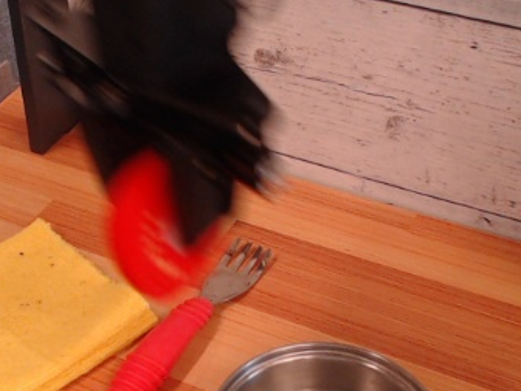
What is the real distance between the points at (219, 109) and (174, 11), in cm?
3.4
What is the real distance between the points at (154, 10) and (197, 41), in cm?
2.6
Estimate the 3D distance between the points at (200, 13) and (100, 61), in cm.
3.9
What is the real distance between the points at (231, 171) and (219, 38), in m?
0.046
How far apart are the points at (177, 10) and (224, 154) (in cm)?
4.8
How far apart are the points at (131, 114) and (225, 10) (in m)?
0.051
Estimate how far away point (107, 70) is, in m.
0.319
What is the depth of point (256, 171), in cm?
30.9
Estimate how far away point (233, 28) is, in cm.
32.3
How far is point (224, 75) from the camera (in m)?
0.309
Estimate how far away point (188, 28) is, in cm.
30.5
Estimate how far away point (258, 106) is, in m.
0.296
